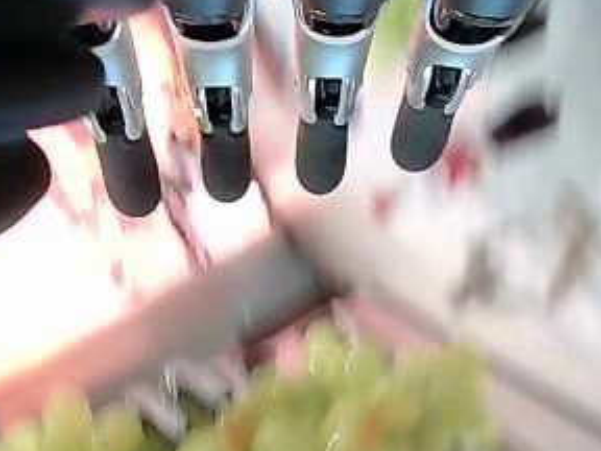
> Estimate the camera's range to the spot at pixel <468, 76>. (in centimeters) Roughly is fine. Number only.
16
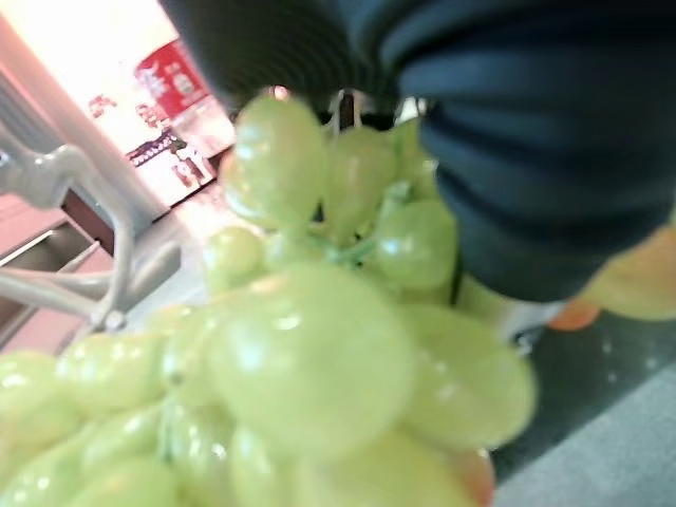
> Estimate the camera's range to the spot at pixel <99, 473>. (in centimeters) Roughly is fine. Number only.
8
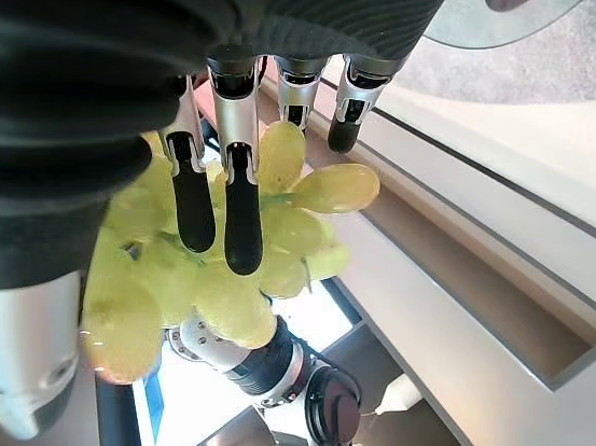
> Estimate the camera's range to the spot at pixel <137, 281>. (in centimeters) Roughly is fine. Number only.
15
